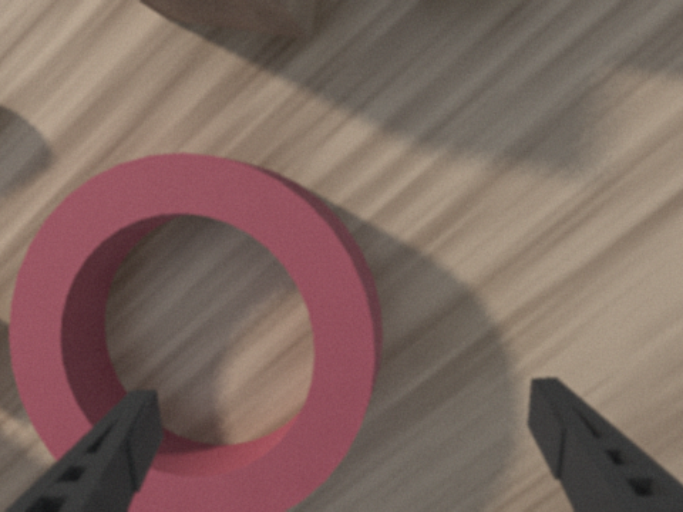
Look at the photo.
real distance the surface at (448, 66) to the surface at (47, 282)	133 millimeters
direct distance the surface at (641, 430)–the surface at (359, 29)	144 millimeters
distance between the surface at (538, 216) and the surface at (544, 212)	2 millimeters
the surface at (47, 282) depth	177 millimeters
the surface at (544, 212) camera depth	176 millimeters
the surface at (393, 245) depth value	184 millimeters
